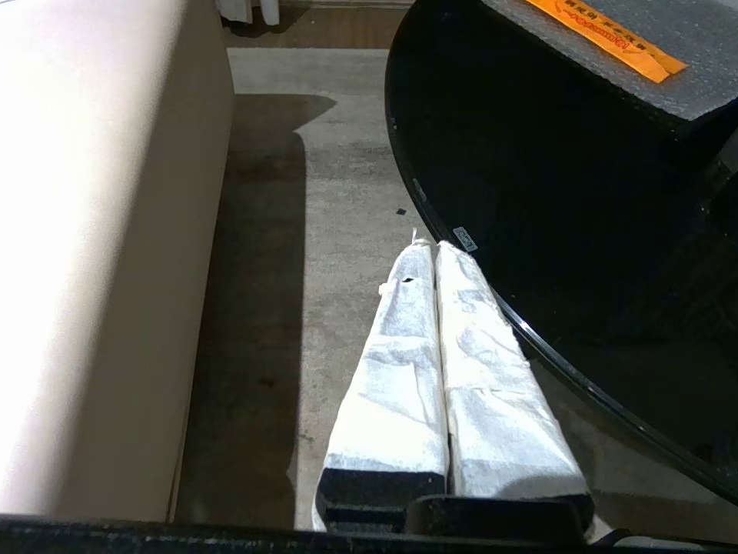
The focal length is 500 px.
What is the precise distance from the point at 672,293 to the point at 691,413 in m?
0.099

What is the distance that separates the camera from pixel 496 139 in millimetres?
474

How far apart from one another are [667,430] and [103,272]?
0.417m

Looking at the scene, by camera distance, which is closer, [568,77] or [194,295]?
[568,77]

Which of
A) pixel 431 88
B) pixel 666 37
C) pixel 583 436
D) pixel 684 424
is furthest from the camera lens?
pixel 583 436

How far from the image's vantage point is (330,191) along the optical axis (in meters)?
1.018

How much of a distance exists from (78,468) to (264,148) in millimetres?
862

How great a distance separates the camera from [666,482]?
2.299 feet

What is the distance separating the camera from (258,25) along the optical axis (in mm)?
1381

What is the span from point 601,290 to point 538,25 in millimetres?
383

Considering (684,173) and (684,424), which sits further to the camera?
(684,173)

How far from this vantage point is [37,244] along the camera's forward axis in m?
0.387

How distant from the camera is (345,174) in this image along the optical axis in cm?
105.3

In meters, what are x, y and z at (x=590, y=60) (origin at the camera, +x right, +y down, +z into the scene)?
(0.250, -0.245, 0.554)

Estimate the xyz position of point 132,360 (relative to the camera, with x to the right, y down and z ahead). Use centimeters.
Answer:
(-20.1, 7.1, 42.7)

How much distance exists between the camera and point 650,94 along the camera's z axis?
518 millimetres

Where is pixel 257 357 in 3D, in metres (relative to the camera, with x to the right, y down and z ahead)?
(-0.178, 0.130, 0.804)

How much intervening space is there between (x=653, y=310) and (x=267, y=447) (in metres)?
0.557

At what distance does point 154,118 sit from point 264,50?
0.924 metres

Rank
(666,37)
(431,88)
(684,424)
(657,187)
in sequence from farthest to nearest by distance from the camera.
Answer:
(666,37) → (431,88) → (657,187) → (684,424)

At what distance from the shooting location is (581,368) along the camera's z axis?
33.1 cm

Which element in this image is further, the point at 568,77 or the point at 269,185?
the point at 269,185

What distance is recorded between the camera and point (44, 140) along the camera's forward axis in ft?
1.468
